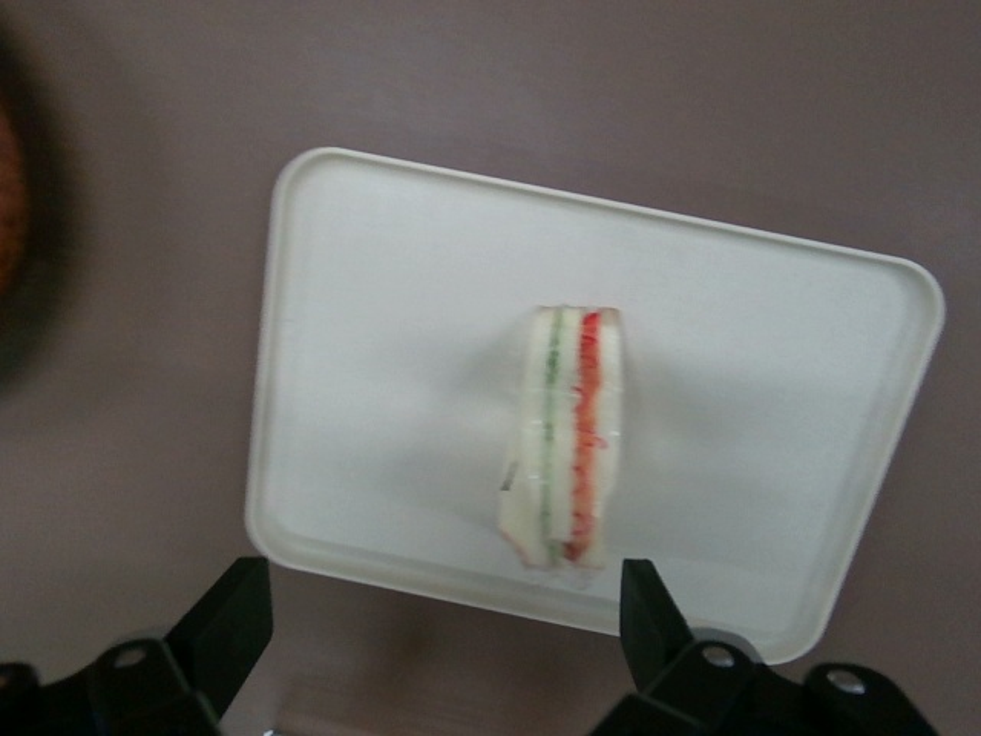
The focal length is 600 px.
The tray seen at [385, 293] is positioned to the gripper's left.
For the arm to point straight at the tray, its up/down shift in the gripper's own frame is 68 millimeters up.
Seen from the wrist camera, the sandwich is offset from the fingertips by 49 millimeters to the right.
For the fingertips to be even with the sandwich, the arm must advance 132 millimeters.
